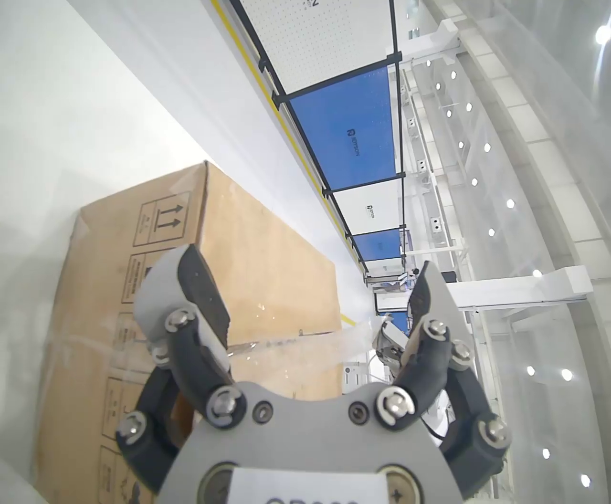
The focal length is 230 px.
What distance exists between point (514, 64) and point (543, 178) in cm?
312.3

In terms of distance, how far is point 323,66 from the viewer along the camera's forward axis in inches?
74.29

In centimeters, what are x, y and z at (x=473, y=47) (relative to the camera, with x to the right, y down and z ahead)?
(446.6, -565.5, 573.6)

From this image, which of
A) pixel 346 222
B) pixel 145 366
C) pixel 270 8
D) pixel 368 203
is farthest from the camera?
pixel 346 222

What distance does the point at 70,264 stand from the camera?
0.616 feet

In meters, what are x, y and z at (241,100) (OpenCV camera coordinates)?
(-0.530, -1.137, 1.667)

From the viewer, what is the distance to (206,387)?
2.56 inches

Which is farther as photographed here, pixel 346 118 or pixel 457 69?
pixel 457 69

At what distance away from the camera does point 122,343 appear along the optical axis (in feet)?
0.45

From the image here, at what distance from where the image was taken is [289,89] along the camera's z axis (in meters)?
2.08

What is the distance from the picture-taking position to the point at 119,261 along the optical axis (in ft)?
0.53

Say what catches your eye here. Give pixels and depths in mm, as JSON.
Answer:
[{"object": "box", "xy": [94, 333], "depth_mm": 151}]

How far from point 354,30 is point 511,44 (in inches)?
279.65

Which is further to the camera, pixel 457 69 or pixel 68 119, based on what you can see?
pixel 457 69

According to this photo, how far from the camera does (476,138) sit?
21.286ft

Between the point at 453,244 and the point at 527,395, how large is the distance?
171.50 inches

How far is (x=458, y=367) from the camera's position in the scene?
0.07 meters

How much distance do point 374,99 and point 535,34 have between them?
6.45 meters
